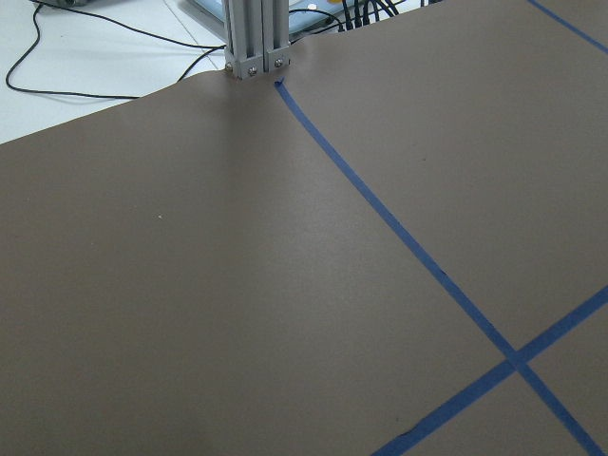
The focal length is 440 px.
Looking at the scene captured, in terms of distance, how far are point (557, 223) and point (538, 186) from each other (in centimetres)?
4.3

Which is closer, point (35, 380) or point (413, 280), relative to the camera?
point (35, 380)

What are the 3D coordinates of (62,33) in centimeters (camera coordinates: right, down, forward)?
(-37.2, -30.2, 67.5)

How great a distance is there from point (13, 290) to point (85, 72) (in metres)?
0.407

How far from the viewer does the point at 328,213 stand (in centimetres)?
38.8

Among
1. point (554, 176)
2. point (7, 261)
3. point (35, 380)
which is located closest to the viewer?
point (35, 380)

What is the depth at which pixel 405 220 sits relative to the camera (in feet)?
1.268

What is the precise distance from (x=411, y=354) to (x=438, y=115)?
0.867ft

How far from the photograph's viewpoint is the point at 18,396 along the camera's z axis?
0.961 ft

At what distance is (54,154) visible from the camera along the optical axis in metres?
0.413

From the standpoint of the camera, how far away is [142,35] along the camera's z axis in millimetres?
680

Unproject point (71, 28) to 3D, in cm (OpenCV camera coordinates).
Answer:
(-36.2, -31.5, 68.4)

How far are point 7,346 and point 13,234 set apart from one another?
99mm

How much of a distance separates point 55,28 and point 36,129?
0.227 metres

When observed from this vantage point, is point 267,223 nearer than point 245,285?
No

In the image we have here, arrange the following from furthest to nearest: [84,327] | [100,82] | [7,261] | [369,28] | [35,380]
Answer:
[100,82]
[369,28]
[7,261]
[84,327]
[35,380]

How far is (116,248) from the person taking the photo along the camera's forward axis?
359 millimetres

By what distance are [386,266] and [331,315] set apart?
6.4 centimetres

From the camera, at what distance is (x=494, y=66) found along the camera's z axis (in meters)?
0.516

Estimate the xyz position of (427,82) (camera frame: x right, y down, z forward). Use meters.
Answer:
(0.138, -0.166, 0.494)

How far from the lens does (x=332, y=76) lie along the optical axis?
49.4 centimetres

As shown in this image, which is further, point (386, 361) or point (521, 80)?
point (521, 80)

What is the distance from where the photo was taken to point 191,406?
294 mm
